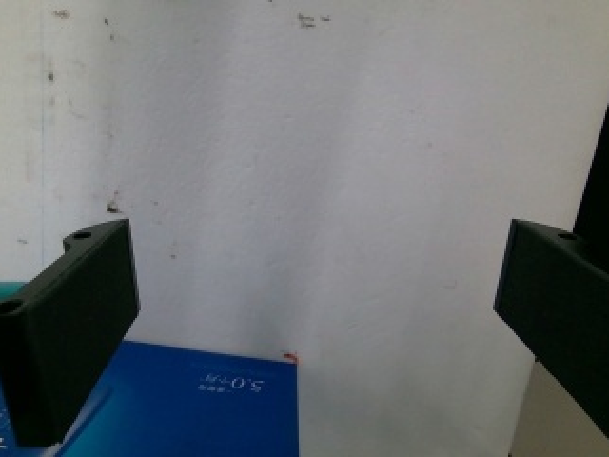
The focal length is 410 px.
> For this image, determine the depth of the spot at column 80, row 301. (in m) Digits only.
0.077
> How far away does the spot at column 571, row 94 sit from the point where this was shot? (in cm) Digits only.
22.4
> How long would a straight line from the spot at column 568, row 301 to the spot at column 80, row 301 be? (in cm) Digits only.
9.5
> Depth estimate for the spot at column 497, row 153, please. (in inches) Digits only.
9.0
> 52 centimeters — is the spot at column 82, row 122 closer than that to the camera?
yes
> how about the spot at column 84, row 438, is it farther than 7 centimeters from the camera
yes
